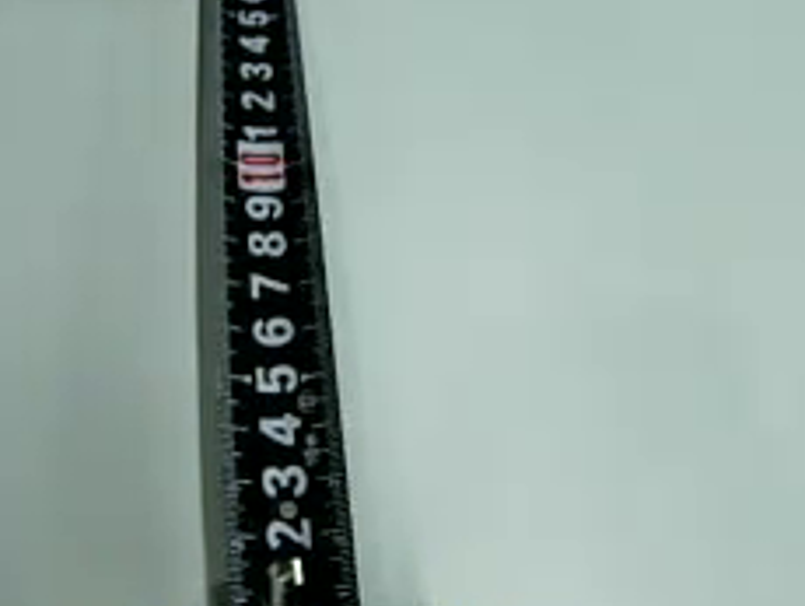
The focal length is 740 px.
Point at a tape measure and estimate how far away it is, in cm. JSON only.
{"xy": [267, 313], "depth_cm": 14.7}
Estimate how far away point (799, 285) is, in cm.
16.9
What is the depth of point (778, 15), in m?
0.218
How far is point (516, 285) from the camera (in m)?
0.167
